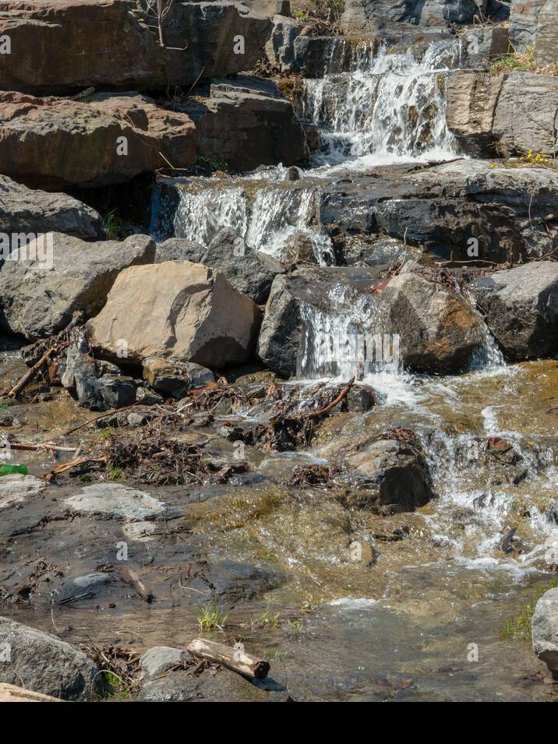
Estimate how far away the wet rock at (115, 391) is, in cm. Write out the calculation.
Edge pixels: (98, 390), (137, 390)
Physical span ≈ 33.3 cm
Apparent span = 137 − 98 = 39 px
Focal length ≈ 990 px
Depth = focal length × physical span / apparent span = 990 × 33.3 / 39 = 845.3 cm
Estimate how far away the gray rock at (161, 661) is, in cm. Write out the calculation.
Edge pixels: (142, 677), (186, 653)
Physical span ≈ 23.5 cm
Apparent span = √((186 − 142)² + (677 − 653)²) = 50 px
Depth = focal length × physical span / apparent span = 990 × 23.5 / 50 = 465.3 cm
